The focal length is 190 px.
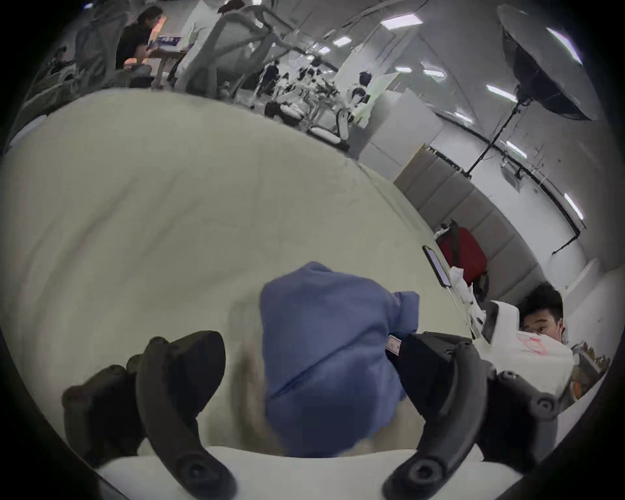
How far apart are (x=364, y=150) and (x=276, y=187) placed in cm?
298.9

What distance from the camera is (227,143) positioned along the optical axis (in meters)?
0.322

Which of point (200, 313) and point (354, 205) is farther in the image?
point (354, 205)

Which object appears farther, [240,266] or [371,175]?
[371,175]

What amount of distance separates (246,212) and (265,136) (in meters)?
0.381

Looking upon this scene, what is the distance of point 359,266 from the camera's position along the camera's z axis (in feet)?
0.884

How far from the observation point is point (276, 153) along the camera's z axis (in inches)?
15.99

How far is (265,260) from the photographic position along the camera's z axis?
184 mm

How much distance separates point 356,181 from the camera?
599 millimetres

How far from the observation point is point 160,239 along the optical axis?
0.131 metres

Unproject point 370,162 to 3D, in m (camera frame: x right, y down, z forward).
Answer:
(0.985, -1.507, 2.832)

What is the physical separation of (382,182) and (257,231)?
868mm

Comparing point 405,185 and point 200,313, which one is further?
point 405,185

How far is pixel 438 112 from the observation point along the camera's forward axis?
195.94 inches

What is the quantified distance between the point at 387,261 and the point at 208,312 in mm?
307

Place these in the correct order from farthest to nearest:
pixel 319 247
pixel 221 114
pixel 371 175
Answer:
1. pixel 371 175
2. pixel 221 114
3. pixel 319 247

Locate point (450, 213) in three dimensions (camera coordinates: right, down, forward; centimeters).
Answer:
(69.8, -18.8, 76.4)

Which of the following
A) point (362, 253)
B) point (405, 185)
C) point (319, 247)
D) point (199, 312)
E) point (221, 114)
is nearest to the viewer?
point (199, 312)

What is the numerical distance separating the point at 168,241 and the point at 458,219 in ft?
3.417

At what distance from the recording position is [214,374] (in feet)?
0.233

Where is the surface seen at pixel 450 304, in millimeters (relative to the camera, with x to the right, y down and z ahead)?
(364, 143, 390)

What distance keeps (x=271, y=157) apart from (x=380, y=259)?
1.039 feet

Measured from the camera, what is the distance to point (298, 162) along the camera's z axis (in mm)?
437
